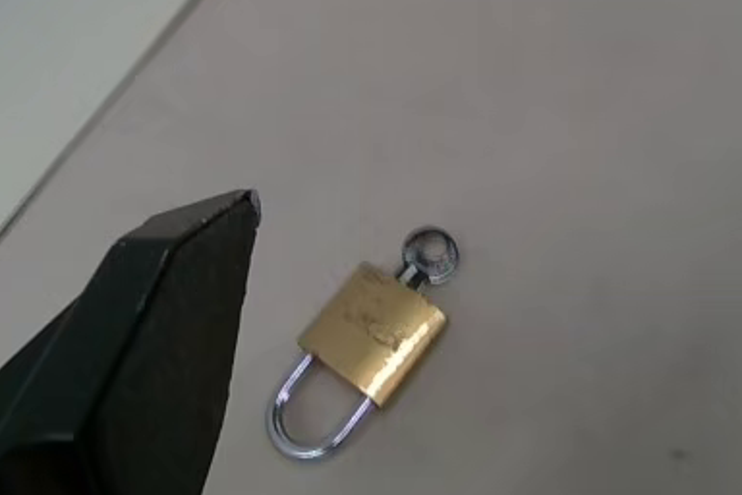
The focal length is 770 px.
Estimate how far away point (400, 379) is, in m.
0.157
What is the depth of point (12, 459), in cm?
5.7
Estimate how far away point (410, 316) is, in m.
0.164
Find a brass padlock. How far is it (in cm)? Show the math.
Position in the image: (377, 323)
Edges: (280, 449), (451, 236)
Size in pixels = √((451 - 280)² + (449 - 236)²) = 273 px
Physical size ≈ 5.7 cm
Depth = focal length · physical size / size in pixels = 770 · 5.7 / 273 = 16.1 cm
